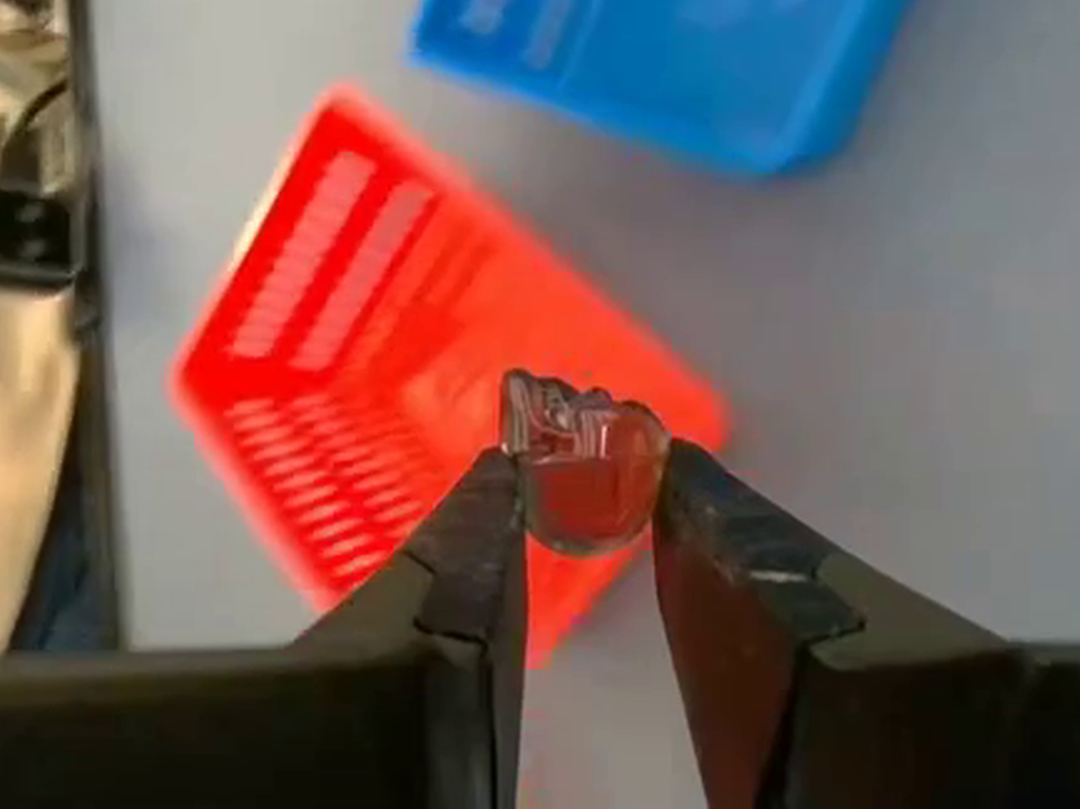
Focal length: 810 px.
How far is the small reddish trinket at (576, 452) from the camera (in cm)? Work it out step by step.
Real size ≈ 2.0 cm
Opposite edges: (553, 552), (591, 389)
Size in pixels = √((591 − 553)² + (552 − 389)²) = 167 px
Distance from the camera = focal length × real size / size in pixels = 810 × 2.0 / 167 = 9.7 cm
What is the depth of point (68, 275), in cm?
38.3
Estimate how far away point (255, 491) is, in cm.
23.5
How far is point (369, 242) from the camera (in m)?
0.27
